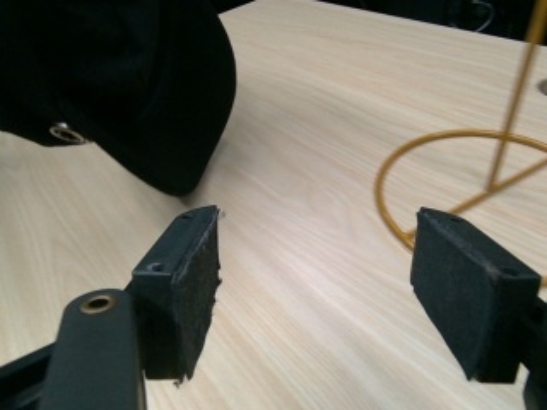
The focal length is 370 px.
Euclidean point (366,253)–point (257,152) (inches): 6
point (366,253) or point (491,45) farther away: point (491,45)
nearer to lens (point (359,163) / point (187,272)): point (187,272)
deeper of point (257,152) and point (240,306): point (257,152)
